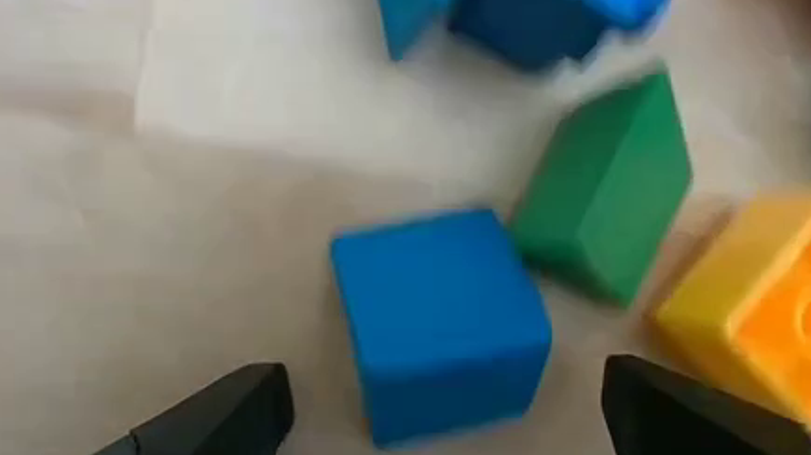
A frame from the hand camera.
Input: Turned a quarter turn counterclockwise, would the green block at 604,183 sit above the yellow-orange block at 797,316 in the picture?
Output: No.
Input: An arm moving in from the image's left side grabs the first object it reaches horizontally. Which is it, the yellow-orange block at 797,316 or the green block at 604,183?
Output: The green block.
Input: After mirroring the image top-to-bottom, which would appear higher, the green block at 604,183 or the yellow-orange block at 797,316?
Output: The yellow-orange block.
